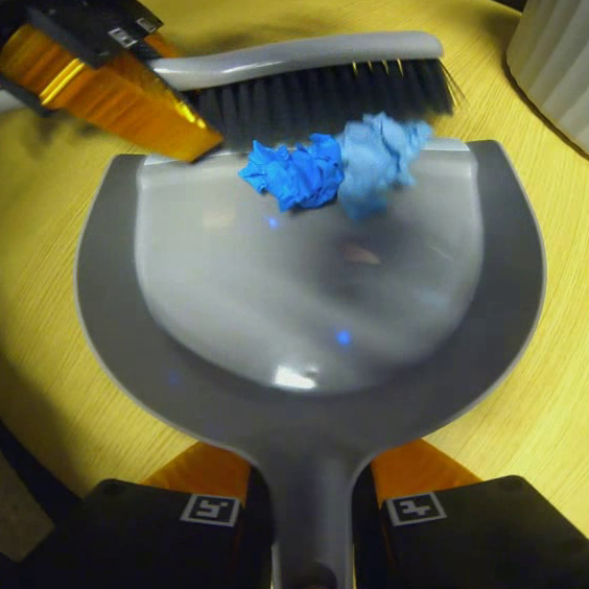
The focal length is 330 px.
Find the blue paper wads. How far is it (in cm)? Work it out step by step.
Position in the image: (330, 169)
Opposite edges: (243, 180), (343, 167)
Apparent span = √((343 - 243)² + (180 - 167)²) = 101 px
True span ≈ 5.4 cm
Depth = focal length × true span / apparent span = 330 × 5.4 / 101 = 17.6 cm
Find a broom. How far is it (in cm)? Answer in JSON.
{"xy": [313, 76], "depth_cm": 15.0}
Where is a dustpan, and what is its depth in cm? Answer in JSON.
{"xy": [304, 303], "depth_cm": 16.7}
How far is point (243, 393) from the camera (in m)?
0.146
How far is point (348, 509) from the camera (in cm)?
7.1
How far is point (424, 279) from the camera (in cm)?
16.5
